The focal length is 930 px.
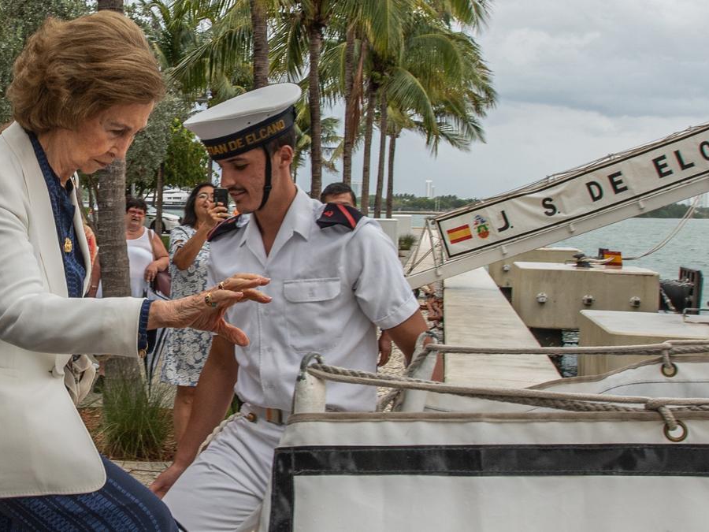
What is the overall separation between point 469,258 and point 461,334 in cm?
498

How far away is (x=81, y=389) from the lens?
216cm

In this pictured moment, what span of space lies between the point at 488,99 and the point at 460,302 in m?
40.6

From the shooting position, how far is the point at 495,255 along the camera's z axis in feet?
48.2

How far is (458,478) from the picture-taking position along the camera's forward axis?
1.55 meters

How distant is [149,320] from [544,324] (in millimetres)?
13026

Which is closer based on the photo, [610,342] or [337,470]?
[337,470]

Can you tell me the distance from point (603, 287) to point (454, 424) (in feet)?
41.3

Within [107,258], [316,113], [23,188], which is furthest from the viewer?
[316,113]

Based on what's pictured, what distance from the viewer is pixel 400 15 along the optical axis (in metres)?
20.6

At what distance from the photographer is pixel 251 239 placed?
2951 mm

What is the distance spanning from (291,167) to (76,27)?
1.11m

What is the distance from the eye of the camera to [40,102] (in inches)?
79.4

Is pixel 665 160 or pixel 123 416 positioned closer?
pixel 123 416

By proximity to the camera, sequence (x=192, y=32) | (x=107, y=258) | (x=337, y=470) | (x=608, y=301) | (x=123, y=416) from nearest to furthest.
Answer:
(x=337, y=470) → (x=123, y=416) → (x=107, y=258) → (x=608, y=301) → (x=192, y=32)

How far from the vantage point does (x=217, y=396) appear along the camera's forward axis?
119 inches

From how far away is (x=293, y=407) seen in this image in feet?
5.70

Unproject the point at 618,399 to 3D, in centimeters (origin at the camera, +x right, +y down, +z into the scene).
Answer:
(45, 23, 159)

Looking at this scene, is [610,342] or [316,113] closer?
[610,342]

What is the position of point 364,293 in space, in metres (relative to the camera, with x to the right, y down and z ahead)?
(0.03, 0.08, 2.75)

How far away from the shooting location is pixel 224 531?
2556 mm

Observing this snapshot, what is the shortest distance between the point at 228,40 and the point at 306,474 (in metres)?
20.8

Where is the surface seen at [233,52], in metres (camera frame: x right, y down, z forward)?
(-2.82, -4.98, 21.53)
